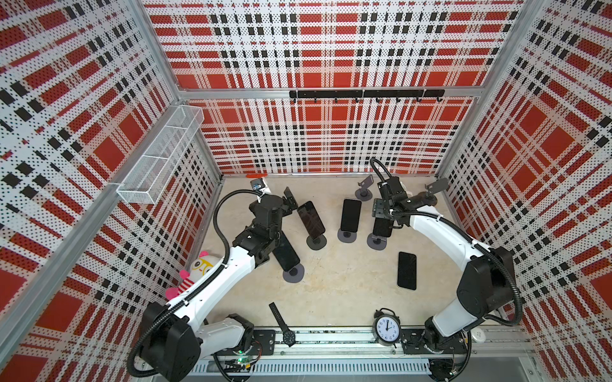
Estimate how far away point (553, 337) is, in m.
0.675
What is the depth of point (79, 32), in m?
0.557
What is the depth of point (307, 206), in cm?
91.5
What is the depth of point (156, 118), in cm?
81.1
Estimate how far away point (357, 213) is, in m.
0.917
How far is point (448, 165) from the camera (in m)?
1.178
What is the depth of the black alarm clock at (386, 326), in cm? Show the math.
Actual span ≈ 9.2 cm
Opposite edges: (372, 324), (400, 329)
Span in pixels = √((400 - 372)² + (329 - 324)²) = 28 px
Focal length ≈ 230 px
Distance = focal length · actual span / span in pixels = 230 · 9.2 / 28 = 75.6 cm
